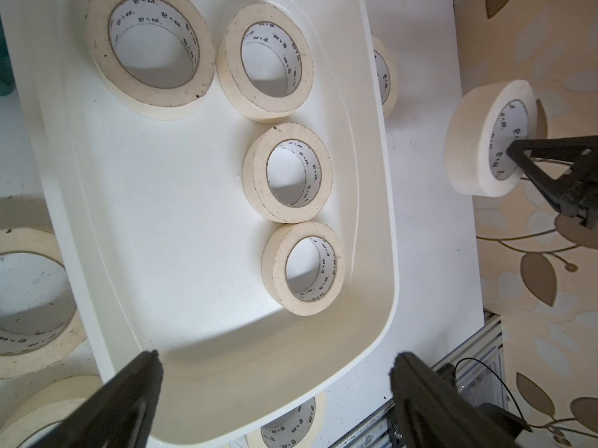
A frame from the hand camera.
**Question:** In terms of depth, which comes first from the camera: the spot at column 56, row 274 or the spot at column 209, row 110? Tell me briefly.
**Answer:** The spot at column 56, row 274, I think.

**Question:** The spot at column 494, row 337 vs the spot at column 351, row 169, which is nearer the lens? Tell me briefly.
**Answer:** The spot at column 351, row 169 is closer.

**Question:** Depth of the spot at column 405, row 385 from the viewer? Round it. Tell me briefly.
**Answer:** That's 9 cm.

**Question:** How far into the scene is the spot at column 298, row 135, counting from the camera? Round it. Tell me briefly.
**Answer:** I'd estimate 31 cm.

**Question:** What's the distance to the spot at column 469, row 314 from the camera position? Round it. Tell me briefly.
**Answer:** Somewhere near 59 cm.

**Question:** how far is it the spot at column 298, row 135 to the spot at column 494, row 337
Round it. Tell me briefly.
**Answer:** I get 68 cm.

